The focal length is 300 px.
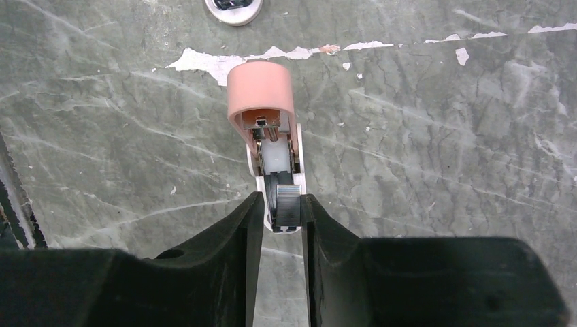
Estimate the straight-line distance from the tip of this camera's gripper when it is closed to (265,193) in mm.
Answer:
17

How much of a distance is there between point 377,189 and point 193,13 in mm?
138

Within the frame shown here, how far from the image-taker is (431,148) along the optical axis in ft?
0.55

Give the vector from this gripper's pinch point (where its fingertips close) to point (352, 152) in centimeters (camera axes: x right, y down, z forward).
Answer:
(3.9, -2.4, 1.9)

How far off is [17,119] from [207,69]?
11.1 cm

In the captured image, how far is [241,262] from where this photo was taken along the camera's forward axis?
3.56 inches

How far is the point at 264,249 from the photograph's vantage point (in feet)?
0.62

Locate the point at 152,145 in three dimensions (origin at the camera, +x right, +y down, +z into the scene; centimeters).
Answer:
(-8.0, -0.9, 16.7)

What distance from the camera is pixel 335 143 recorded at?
16.6cm

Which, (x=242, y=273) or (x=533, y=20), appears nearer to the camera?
(x=242, y=273)

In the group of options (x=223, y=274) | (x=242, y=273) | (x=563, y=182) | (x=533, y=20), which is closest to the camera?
(x=223, y=274)

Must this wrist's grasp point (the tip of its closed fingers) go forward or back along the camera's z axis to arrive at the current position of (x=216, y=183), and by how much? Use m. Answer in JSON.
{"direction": "forward", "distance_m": 0.025}

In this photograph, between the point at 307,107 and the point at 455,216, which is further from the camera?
the point at 455,216

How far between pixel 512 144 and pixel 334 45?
0.12 meters

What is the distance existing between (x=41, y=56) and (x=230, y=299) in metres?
0.17

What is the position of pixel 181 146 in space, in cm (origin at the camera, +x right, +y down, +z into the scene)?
(-6.4, -0.9, 16.7)

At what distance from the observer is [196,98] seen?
159mm

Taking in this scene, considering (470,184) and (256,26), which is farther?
(470,184)

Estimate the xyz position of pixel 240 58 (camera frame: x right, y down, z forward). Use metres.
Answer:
(-0.028, -0.054, 0.152)

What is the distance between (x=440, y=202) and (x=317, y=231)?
12.0 centimetres

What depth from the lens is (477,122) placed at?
163 millimetres

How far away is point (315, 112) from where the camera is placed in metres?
0.16

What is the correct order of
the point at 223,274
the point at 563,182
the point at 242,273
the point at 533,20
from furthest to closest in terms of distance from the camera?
the point at 563,182 → the point at 533,20 → the point at 242,273 → the point at 223,274

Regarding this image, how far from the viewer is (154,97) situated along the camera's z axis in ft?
0.52

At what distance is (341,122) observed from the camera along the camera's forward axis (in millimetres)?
163

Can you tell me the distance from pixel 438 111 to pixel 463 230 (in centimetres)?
7.9

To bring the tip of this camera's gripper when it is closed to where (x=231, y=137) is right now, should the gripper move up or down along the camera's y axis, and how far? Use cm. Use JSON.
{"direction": "up", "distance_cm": 3.3}
